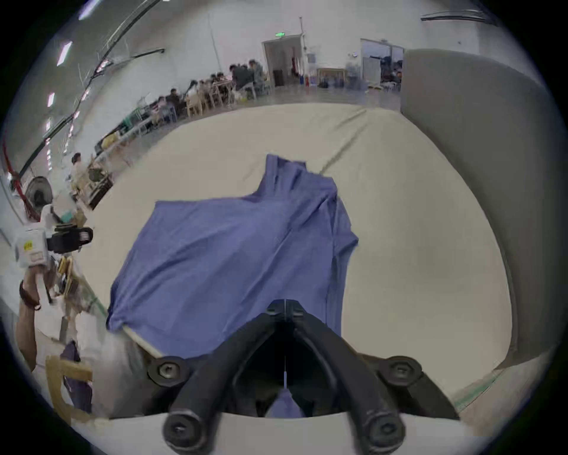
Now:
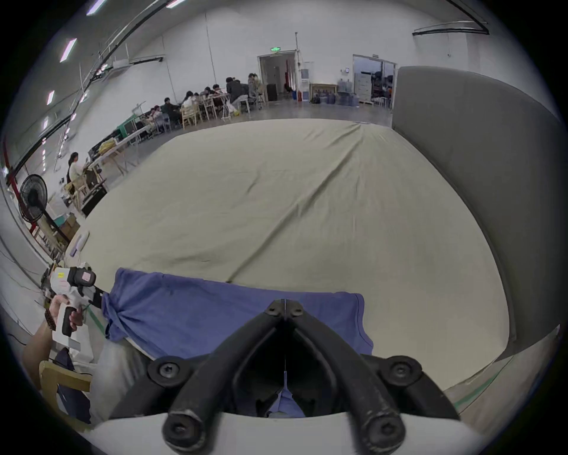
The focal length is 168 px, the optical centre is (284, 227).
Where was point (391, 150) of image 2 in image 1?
[400, 135]
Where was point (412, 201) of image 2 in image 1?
[421, 189]
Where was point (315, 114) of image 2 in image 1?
[323, 98]
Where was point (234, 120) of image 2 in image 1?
[240, 106]
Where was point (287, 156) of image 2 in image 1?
[289, 142]
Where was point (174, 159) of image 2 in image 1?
[178, 149]
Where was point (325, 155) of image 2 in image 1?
[329, 139]
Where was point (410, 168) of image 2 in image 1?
[419, 154]
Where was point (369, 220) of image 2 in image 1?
[373, 208]
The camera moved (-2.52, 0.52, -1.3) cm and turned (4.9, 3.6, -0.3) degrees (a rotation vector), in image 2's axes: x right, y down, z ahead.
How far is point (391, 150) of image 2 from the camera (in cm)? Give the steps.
Match in image 1: (400, 135)
Lens distortion: too large to triangulate
Depth by eye ≈ 64.6 cm
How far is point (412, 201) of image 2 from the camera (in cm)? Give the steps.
Match in image 1: (421, 189)
Lens distortion: too large to triangulate
Depth by eye ≈ 40.7 cm
